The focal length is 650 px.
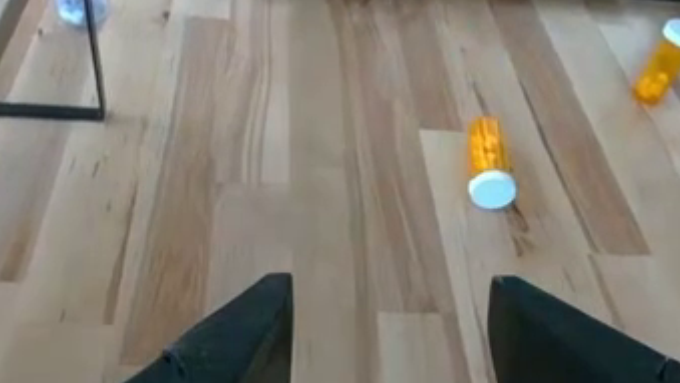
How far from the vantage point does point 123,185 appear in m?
0.372

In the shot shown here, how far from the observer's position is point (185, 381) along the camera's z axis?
68mm

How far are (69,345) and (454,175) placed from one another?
0.242 m

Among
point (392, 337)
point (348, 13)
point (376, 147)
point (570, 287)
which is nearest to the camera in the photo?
point (392, 337)

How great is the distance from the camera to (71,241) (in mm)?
342

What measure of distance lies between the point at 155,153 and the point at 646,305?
299mm

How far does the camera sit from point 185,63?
0.454 metres

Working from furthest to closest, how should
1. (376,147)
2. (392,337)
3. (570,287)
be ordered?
(376,147) → (570,287) → (392,337)

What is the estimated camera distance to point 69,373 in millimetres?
294

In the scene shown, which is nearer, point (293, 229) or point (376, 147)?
point (293, 229)

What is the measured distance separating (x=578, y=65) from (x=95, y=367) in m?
0.416

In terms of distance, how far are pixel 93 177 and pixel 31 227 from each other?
0.046 metres

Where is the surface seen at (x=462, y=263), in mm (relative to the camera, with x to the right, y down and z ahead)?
(69, 41, 367)

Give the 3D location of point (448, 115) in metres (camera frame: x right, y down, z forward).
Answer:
(0.075, -0.053, 0.453)

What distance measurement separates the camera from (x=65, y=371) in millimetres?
295

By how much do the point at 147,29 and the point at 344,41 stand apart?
5.71 inches

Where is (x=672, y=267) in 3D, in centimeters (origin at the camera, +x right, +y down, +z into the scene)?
(19.9, 4.6, 38.6)

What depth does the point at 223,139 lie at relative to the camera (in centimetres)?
40.8

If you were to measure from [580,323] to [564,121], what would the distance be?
0.407m

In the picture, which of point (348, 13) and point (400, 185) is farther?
point (348, 13)

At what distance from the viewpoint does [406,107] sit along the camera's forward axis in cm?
45.3

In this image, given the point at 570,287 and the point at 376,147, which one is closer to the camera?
the point at 570,287

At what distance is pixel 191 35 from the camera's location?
476 millimetres
